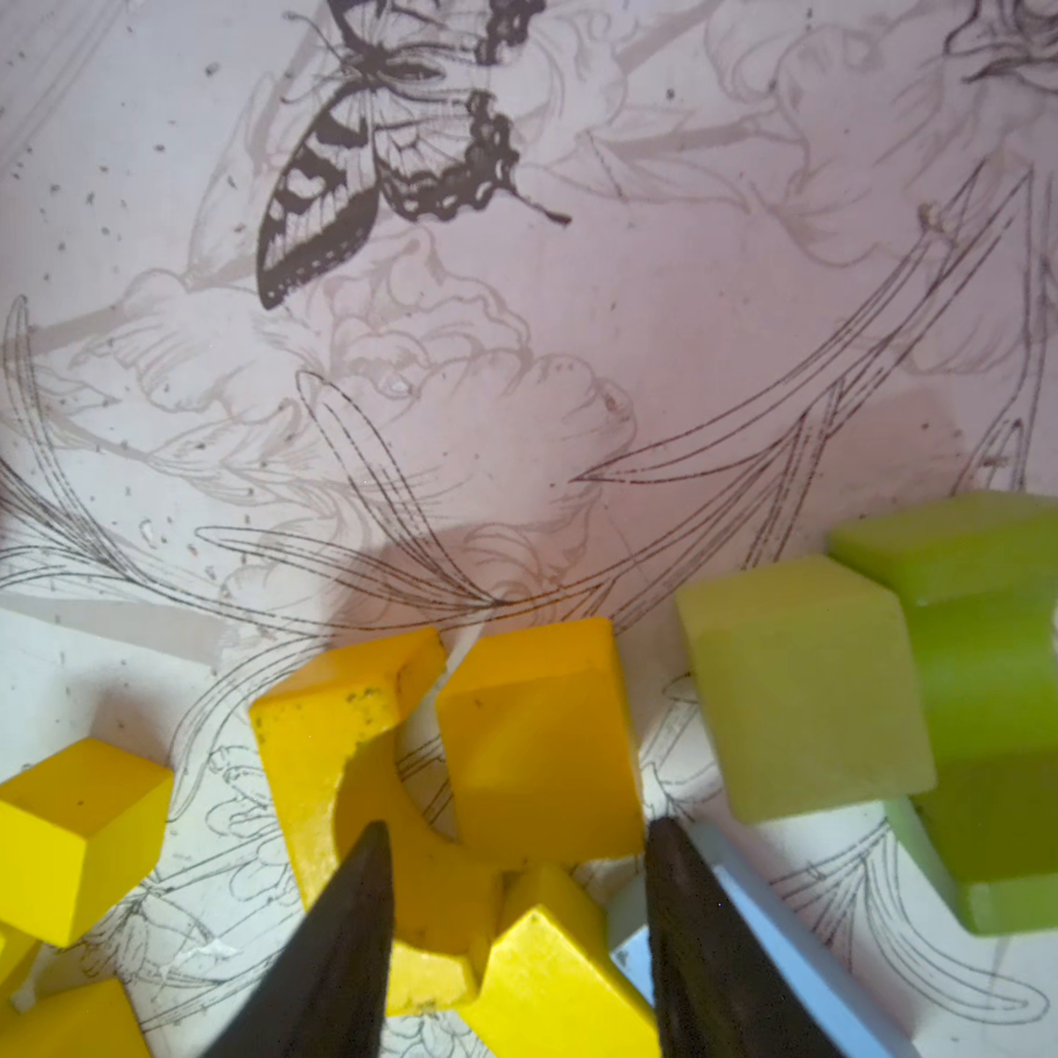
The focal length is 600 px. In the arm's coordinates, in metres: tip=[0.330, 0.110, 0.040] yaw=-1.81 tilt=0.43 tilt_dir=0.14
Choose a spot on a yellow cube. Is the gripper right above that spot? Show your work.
Yellow cube: at (536, 725)
Where the gripper would land: (525, 846)
Offset right in the image: about 0.002 m
Offset up in the image: about 0.019 m
Image right, in the arm's axes = (cos(yaw), sin(yaw)) = (cos(-1.81), sin(-1.81)) = (-0.237, -0.972)
Image up, in the arm's axes = (-sin(yaw), cos(yaw)) = (0.972, -0.237)
Move = offset right * image right + offset up * image up = 0.002 * (-0.237, -0.972) + 0.019 * (0.972, -0.237) = (0.018, -0.006) m
Goal = tip + move = (0.330, 0.110) + (0.018, -0.006) = (0.348, 0.104) m
Length of the move = sqrt(0.018^2 + (-0.006)^2) = 0.019 m
Lined up (within 0.02 m)? 0.019 < 0.02, so yes
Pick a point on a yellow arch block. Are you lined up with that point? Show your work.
Yellow arch block: at (331, 714)
Where the gripper would land: (525, 846)
Offset right in the image: about -0.034 m
Offset up in the image: about 0.017 m
Image right, in the arm's axes = (cos(yaw), sin(yaw)) = (cos(-1.81), sin(-1.81)) = (-0.237, -0.972)
Image up, in the arm's axes = (-sin(yaw), cos(yaw)) = (0.972, -0.237)
Move = offset right * image right + offset up * image up = -0.034 * (-0.237, -0.972) + 0.017 * (0.972, -0.237) = (0.025, 0.029) m
Goal = tip + move = (0.330, 0.110) + (0.025, 0.029) = (0.355, 0.139) m
Length of the move = sqrt(0.025^2 + 0.029^2) = 0.038 m
Lined up (within 0.02 m)? 0.038 >= 0.02, so no
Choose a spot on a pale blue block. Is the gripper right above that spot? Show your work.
Pale blue block: at (830, 994)
Where the gripper would land: (525, 846)
Offset right in the image: about 0.054 m
Offset up in the image: about -0.030 m
Image right, in the arm's axes = (cos(yaw), sin(yaw)) = (cos(-1.81), sin(-1.81)) = (-0.237, -0.972)
Image up, in the arm's axes = (-sin(yaw), cos(yaw)) = (0.972, -0.237)
Move = offset right * image right + offset up * image up = 0.054 * (-0.237, -0.972) + (-0.030) * (0.972, -0.237) = (-0.042, -0.045) m
Goal = tip + move = (0.330, 0.110) + (-0.042, -0.045) = (0.288, 0.065) m
Length of the move = sqrt((-0.042)^2 + (-0.045)^2) = 0.062 m
Lined up (within 0.02 m)? 0.062 >= 0.02, so no
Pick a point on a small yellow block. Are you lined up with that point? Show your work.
Small yellow block: at (71, 824)
Where the gripper would land: (525, 846)
Offset right in the image: about -0.093 m
Offset up in the image: about -0.010 m (as if seen from straight overhead; perspective puts the point's pixel above the landing spot)
Image right, in the arm's axes = (cos(yaw), sin(yaw)) = (cos(-1.81), sin(-1.81)) = (-0.237, -0.972)
Image up, in the arm's axes = (-sin(yaw), cos(yaw)) = (0.972, -0.237)
Move = offset right * image right + offset up * image up = -0.093 * (-0.237, -0.972) + (-0.010) * (0.972, -0.237) = (0.012, 0.093) m
Goal = tip + move = (0.330, 0.110) + (0.012, 0.093) = (0.342, 0.203) m
Length of the move = sqrt(0.012^2 + 0.093^2) = 0.094 m
Lined up (within 0.02 m)? 0.094 >= 0.02, so no
